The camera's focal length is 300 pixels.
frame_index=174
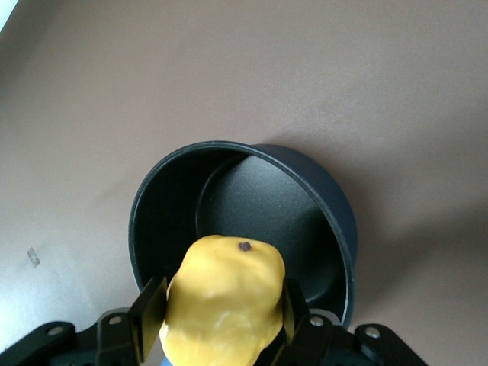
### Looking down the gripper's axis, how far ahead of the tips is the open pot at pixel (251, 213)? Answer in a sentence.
It's 10.2 centimetres.

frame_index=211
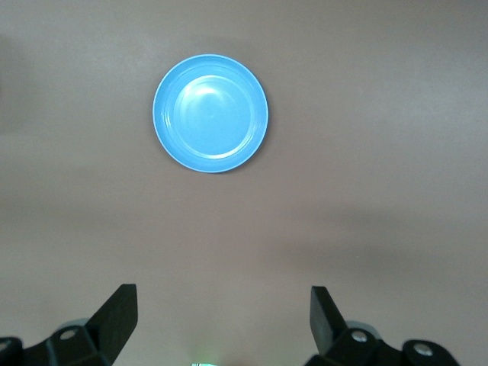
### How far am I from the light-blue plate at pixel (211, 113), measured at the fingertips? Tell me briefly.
Roughly 40.6 centimetres.

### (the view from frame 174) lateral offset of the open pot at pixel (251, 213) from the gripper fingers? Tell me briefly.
Roughly 1.6 centimetres right for the open pot at pixel (251, 213).

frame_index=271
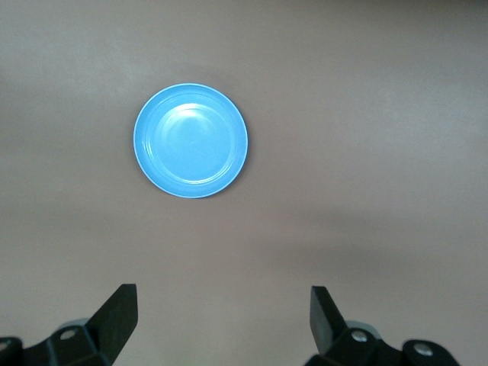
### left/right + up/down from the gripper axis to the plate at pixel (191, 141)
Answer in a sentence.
Shift it 8.3 centimetres left and 9.3 centimetres up.

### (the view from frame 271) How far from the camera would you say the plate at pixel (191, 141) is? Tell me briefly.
Maybe 53.1 centimetres.

